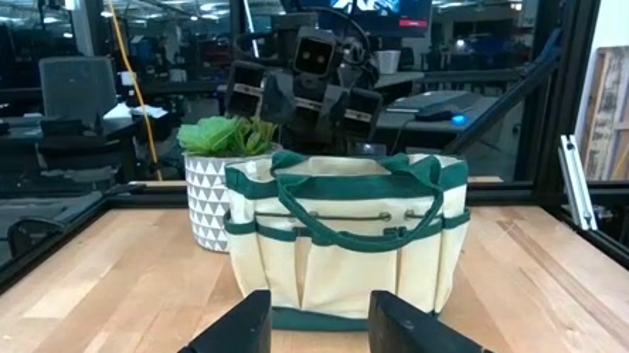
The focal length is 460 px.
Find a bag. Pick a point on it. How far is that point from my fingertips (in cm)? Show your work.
Where the fingertips would meet: at (318, 310), depth ~ 11.0 cm
Bag: at (353, 254), depth ~ 37.7 cm
Forward = object depth - fingertip depth = 37.7 - 11.0 = 26.7 cm
Right of the fingertips ~ 5.3 cm
Down from the fingertips ~ 0.1 cm
Straight-line distance = sqrt(forward**2 + right**2 + down**2) = sqrt(26.7**2 + 5.3**2 + 0.1**2) = 27.2 cm
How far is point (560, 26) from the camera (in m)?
0.64
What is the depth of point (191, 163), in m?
0.58
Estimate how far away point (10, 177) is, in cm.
346.9
